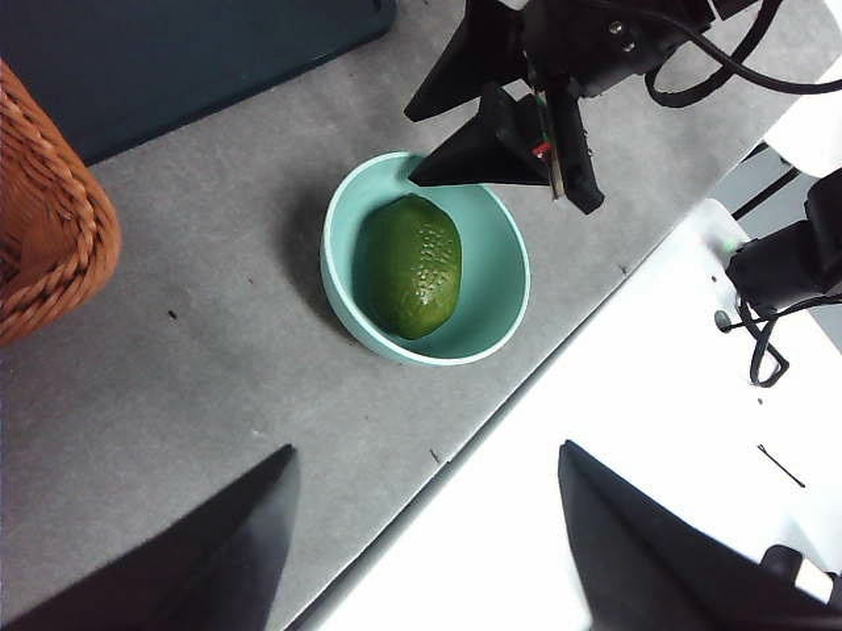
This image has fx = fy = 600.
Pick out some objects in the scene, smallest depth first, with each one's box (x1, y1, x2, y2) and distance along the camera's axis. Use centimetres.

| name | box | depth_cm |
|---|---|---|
| brown wicker basket | [0, 59, 121, 346] | 24.0 |
| dark gray tray | [0, 0, 395, 163] | 31.8 |
| green avocado | [357, 195, 462, 340] | 32.2 |
| mint green bowl | [321, 152, 530, 365] | 34.5 |

